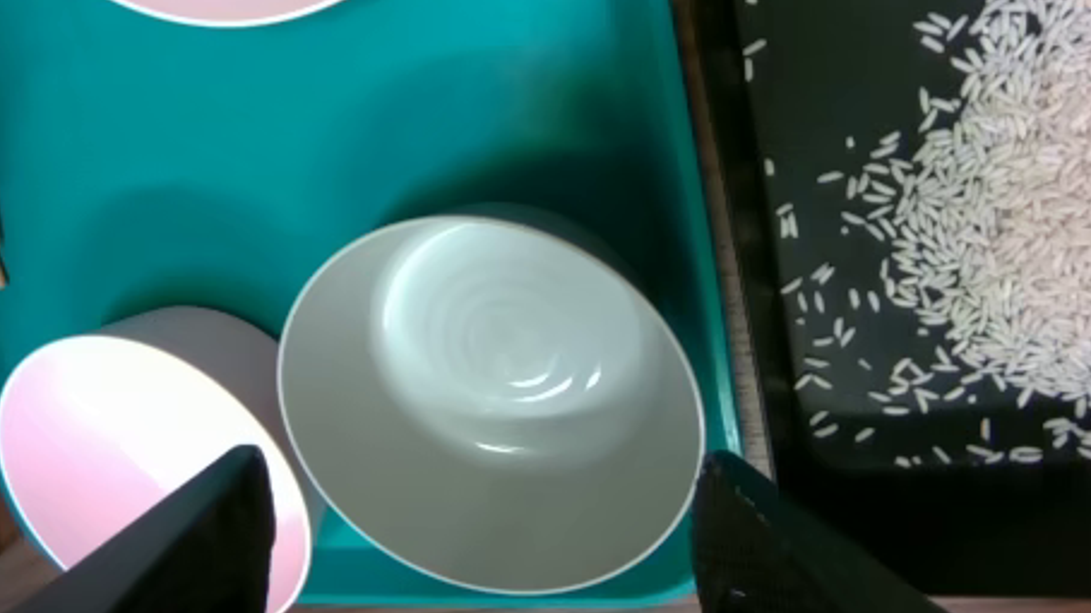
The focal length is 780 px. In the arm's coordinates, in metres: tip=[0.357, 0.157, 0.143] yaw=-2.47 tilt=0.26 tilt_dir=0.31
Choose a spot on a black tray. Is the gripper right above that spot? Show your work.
Black tray: at (1070, 525)
Where the gripper would land: (600, 163)
Error right in the image ≈ 0.141 m
Error up in the image ≈ -0.098 m
Image right, in the arm's axes = (cos(yaw), sin(yaw)) = (cos(-2.47), sin(-2.47)) = (-0.783, -0.622)
Image up, in the arm's axes = (-sin(yaw), cos(yaw)) = (0.622, -0.783)
Move = error right × image right + error up × image up = 0.141 × (-0.783, -0.622) + (-0.098) × (0.622, -0.783) = (-0.171, -0.011) m
Target = tip + move = (0.357, 0.157) + (-0.171, -0.011) = (0.186, 0.146) m
Distance to move = √((-0.171)² + (-0.011)²) = 0.171 m
Lined up (within 0.02 m)? 0.171 ≥ 0.02, so no
